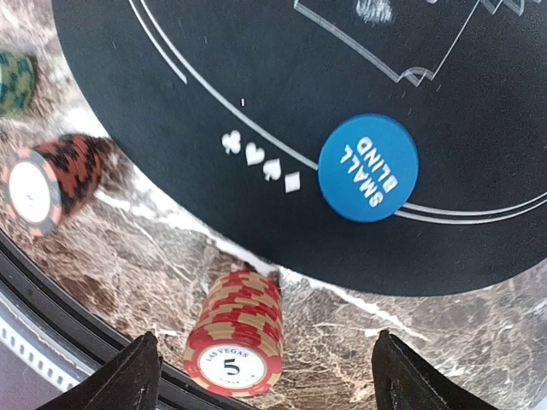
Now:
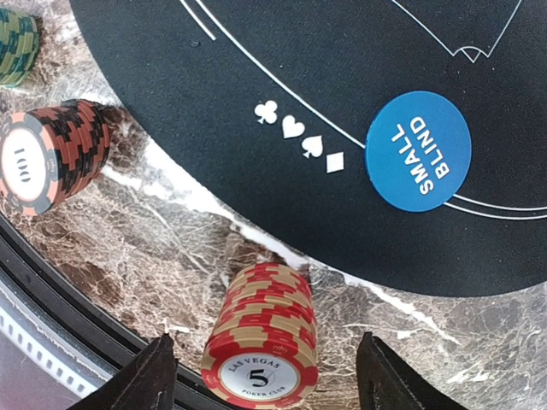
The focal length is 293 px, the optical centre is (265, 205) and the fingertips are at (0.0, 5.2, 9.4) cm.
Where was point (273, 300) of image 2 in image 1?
[242, 301]
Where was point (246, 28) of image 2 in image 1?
[212, 70]
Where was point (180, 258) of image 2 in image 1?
[166, 269]
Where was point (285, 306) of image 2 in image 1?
[252, 306]
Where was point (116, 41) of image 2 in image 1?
[103, 83]
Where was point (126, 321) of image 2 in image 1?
[121, 327]
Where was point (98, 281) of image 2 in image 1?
[95, 292]
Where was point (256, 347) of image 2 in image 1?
[226, 339]
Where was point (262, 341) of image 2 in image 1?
[231, 333]
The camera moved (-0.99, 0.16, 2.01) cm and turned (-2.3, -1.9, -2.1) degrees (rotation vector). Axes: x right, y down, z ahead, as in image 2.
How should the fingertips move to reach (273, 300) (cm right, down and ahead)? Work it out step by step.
Same point in image 1: (242, 301)
Lens distortion: too large to triangulate
Depth ~ 10.0 cm
Right of the camera = (x - centre x) * depth / focal length = (273 - 265) * 10.0 / 293 = 0.3 cm
Down from the camera = (y - centre y) * depth / focal length = (300 - 205) * 10.0 / 293 = 3.2 cm
From the fingertips = (right, down, depth) - fingertips = (0.3, 3.2, 10.0) - (0.0, 5.2, 9.4) = (0.3, -2.0, 0.6) cm
Between the fingers? maybe
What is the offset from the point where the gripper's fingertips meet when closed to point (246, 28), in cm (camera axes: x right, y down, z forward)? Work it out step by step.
Same point in image 1: (212, 70)
Lens distortion: too large to triangulate
Depth ~ 9.6 cm
Right of the camera ~ -0.7 cm
Down from the camera ~ -6.7 cm
From the fingertips = (right, down, depth) - fingertips = (-0.7, -6.7, 9.6) - (0.0, 5.2, 9.4) = (-0.7, -11.9, 0.2) cm
Between the fingers? no
